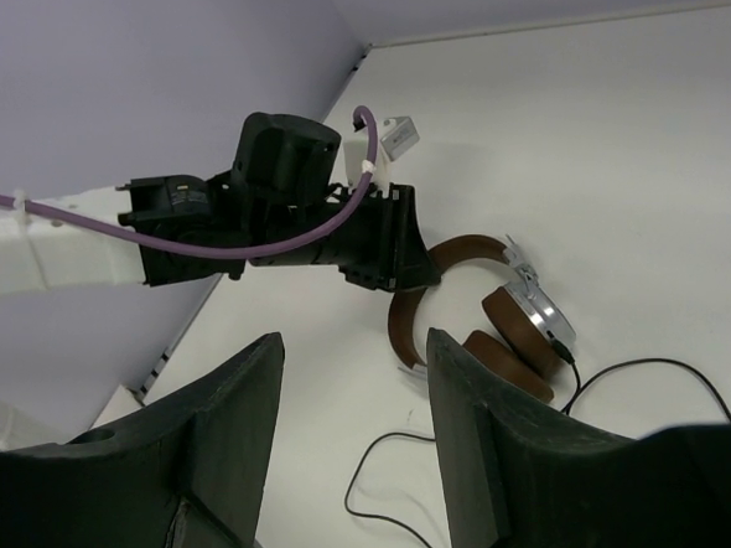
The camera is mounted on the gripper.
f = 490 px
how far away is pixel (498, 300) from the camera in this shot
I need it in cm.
Depth: 38.4 centimetres.
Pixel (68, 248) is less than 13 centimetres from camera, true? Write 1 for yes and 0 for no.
0
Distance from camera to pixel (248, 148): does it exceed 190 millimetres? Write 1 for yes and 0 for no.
1
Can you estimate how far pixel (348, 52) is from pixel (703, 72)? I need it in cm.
Close to 59.4 centimetres.
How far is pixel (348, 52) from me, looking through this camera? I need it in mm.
It's about 891 millimetres away.
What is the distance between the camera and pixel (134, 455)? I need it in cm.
About 5.8 centimetres from the camera.
